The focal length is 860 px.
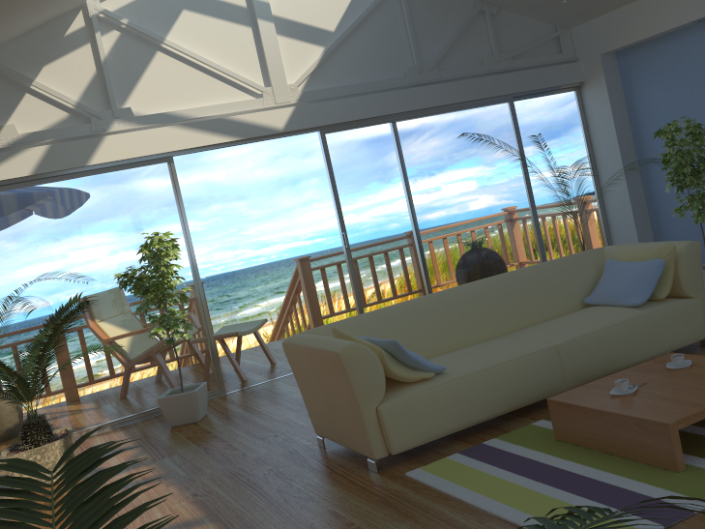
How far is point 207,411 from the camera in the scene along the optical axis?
657 cm

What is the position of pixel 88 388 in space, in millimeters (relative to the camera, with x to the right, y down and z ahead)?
(-2002, 937, 6711)

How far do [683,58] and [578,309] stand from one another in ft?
11.1

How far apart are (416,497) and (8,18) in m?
4.28

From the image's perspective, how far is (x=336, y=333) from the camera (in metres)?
4.64

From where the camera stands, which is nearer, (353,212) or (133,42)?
(133,42)

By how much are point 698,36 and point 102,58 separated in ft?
16.5

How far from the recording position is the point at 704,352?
4.98m

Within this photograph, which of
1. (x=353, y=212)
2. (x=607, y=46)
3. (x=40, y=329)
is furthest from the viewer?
(x=607, y=46)

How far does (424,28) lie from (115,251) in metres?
3.44

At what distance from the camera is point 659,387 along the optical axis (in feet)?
12.4

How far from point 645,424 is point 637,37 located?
5275mm

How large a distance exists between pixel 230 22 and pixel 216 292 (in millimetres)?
7129

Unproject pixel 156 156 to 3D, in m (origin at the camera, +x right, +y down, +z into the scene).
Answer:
(-1.55, -0.86, 6.85)

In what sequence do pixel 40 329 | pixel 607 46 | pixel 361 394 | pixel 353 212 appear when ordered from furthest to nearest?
pixel 607 46 → pixel 353 212 → pixel 40 329 → pixel 361 394

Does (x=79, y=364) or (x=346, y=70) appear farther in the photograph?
(x=346, y=70)

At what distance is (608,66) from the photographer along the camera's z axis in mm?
8233

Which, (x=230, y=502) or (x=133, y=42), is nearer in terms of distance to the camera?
(x=230, y=502)

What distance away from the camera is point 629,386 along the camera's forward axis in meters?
3.87

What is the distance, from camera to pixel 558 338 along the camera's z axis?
465 cm

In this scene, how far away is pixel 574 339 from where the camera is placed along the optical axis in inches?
182

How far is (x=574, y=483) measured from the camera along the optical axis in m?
3.46

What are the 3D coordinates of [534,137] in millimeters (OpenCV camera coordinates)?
(1803, -1256, 8373)
